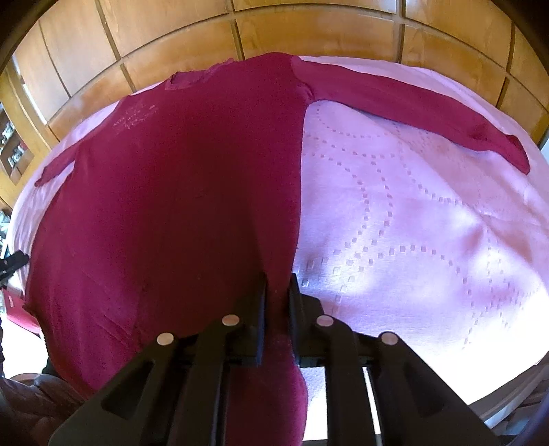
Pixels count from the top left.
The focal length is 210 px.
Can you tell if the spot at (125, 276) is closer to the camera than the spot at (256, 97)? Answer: Yes.
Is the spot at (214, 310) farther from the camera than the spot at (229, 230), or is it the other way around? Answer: The spot at (229, 230).
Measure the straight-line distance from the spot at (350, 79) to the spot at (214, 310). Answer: Around 33.2 cm.
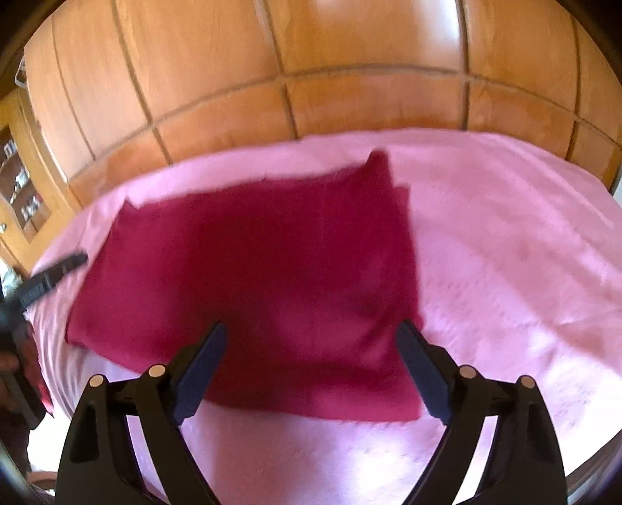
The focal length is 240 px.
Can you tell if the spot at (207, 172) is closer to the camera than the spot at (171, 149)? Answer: Yes.
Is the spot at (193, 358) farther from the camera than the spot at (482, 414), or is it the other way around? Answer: The spot at (193, 358).
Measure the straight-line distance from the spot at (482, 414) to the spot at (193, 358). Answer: Around 10.5 cm.
